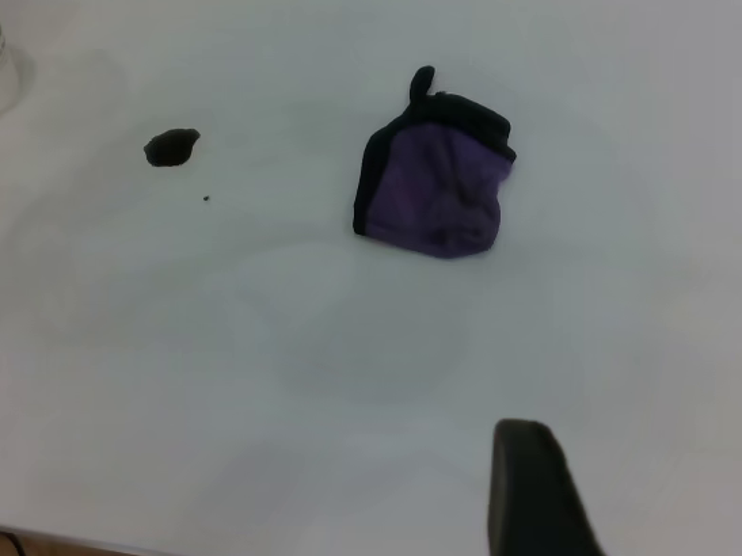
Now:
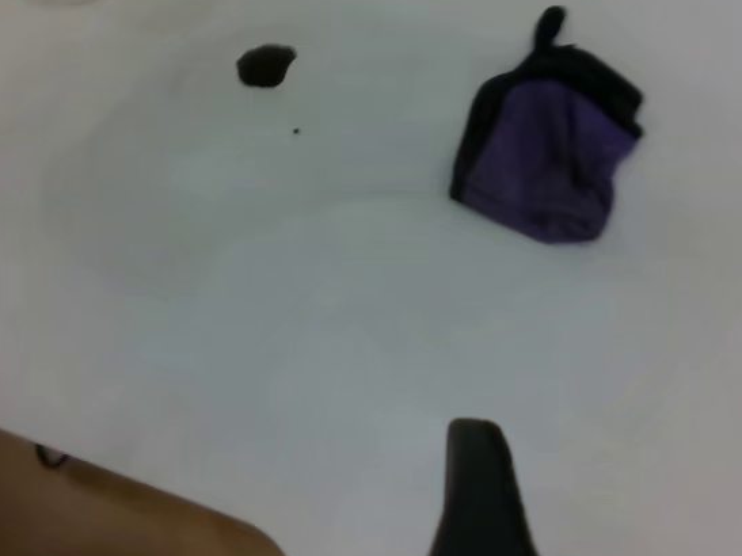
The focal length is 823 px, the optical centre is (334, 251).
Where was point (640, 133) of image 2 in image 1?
[514, 156]
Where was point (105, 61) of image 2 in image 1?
[18, 162]
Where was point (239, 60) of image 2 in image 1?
[146, 146]
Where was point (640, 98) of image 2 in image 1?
[508, 127]
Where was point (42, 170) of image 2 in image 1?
out of view
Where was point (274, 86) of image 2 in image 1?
[181, 163]
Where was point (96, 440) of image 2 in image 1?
[35, 507]
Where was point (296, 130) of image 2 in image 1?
[206, 198]
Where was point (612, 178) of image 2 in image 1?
[496, 196]
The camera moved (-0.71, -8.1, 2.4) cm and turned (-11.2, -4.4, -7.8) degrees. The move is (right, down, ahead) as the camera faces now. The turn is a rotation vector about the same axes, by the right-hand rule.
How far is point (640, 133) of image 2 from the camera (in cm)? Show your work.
Match in image 1: (514, 156)
Lens distortion: small
Without the rotation = (514, 156) rotated by (11.2, 4.4, 7.8) degrees = (614, 16)
Parallax in y = 16 − 133 = -117 px
Pixels from centre = 16 − 251 = -235 px
Depth = (focal length × move down − pixels from centre × move ahead) ÷ parallax = (823 × (-8.1) − (-235) × 2.4) ÷ (-117) = (-6666.3 − (-564)) ÷ (-117) = -6102.3 ÷ (-117) = 52.2 cm
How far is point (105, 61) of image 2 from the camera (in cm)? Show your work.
Match in image 1: (18, 162)
Lens distortion: small
Without the rotation = (18, 162) rotated by (11.2, 4.4, 7.8) degrees = (102, -41)
Parallax in y = -41 − 61 = -102 px
Pixels from centre = -41 − 251 = -292 px
Depth = (focal length × move down − pixels from centre × move ahead) ÷ parallax = (823 × (-8.1) − (-292) × 2.4) ÷ (-102) = (-6666.3 − (-700.8)) ÷ (-102) = -5965.5 ÷ (-102) = 58.5 cm
